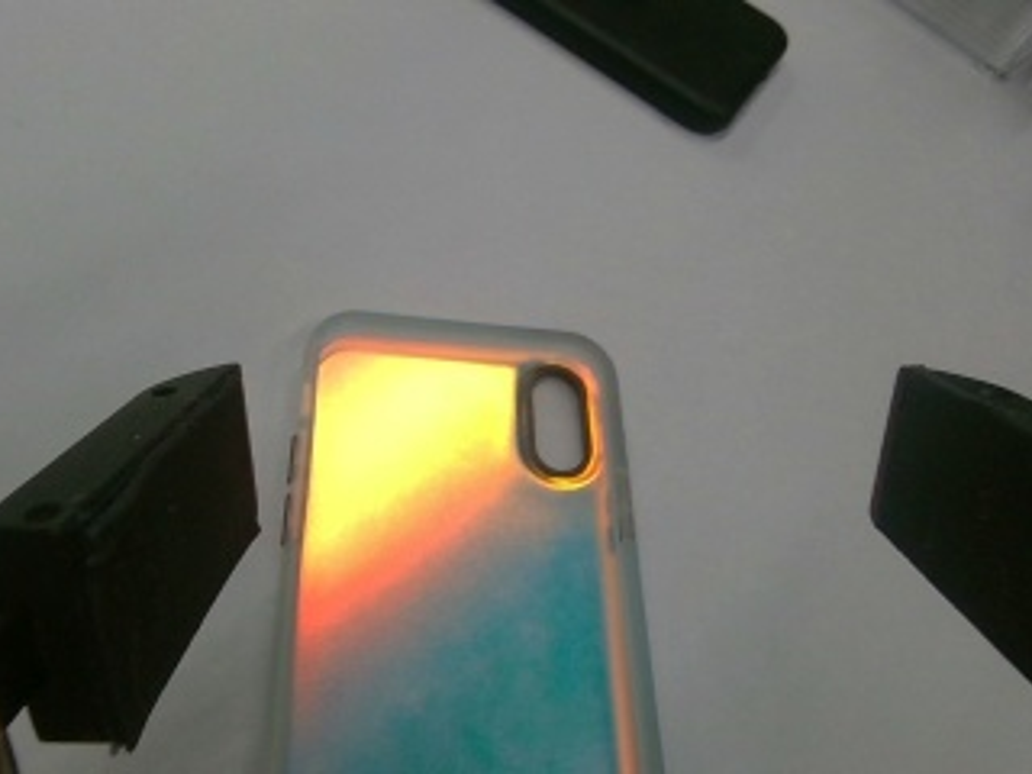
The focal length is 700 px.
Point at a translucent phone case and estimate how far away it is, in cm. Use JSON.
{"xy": [462, 630], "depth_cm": 14.5}
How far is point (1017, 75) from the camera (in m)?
0.32
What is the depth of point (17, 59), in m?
0.19
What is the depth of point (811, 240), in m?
0.23
